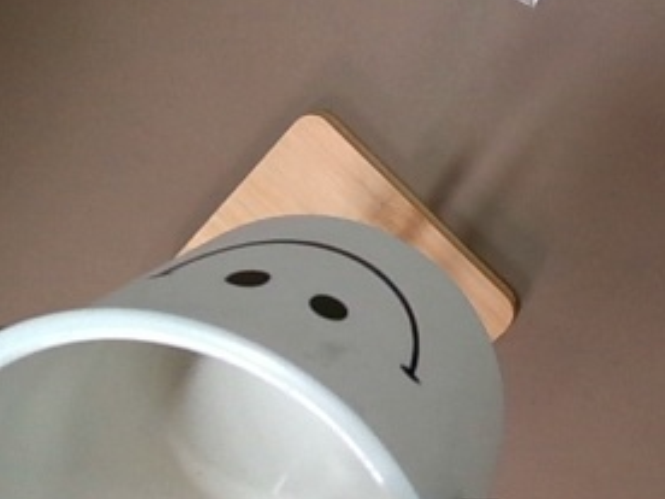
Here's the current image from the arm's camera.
Q: depth from camera for pixel column 234, row 59
Answer in a sentence.
A: Its depth is about 20.5 inches.
Q: Checking: how far is pixel column 15, row 273 from my camera right now? Tell me briefly.
A: 24.3 inches, roughly.
Q: Distance from camera to pixel column 165, row 10: does it exceed 30 inches? Answer yes or no.
A: no
Q: Pixel column 630, row 75 is it farther from camera than pixel column 222, row 107? Answer yes or no.
A: no
Q: Which is at less depth: pixel column 56, row 285 or pixel column 340, row 242? Tell me briefly.
A: Looks like pixel column 340, row 242.
